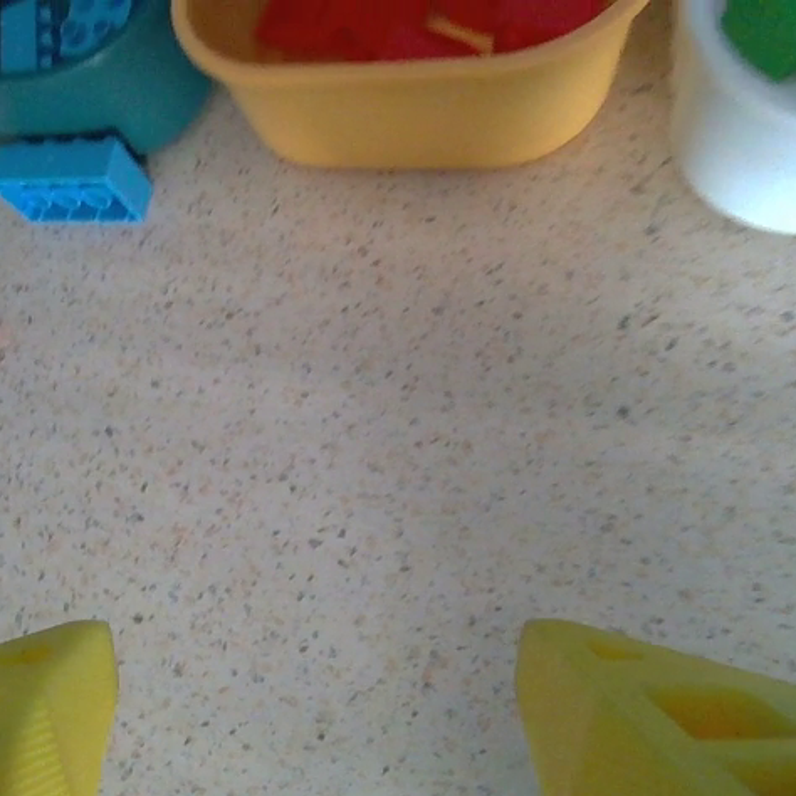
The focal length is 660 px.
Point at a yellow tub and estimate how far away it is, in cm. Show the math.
Position in the image: (509, 108)
Edges: (225, 83), (610, 83)
Size in the image = 610 - 225 = 385 px
Real size ~ 13.0 cm
Distance from the camera = focal length * real size / size in the image = 660 * 13.0 / 385 = 22.3 cm
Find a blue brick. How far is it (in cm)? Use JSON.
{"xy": [54, 180], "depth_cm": 27.4}
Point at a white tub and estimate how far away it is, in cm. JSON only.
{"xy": [756, 141], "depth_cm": 17.5}
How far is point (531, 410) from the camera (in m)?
0.22
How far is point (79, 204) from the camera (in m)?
0.29
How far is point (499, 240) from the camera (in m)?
0.24
